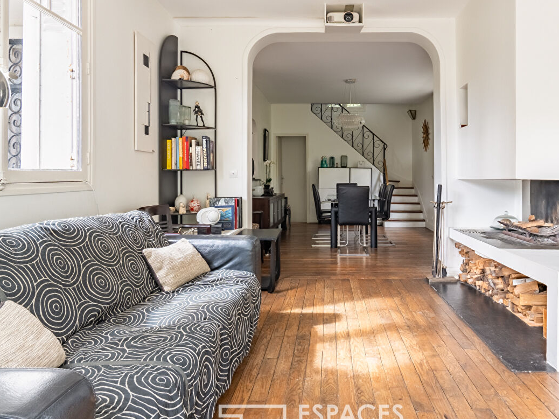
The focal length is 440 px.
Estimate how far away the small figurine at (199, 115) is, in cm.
471.1
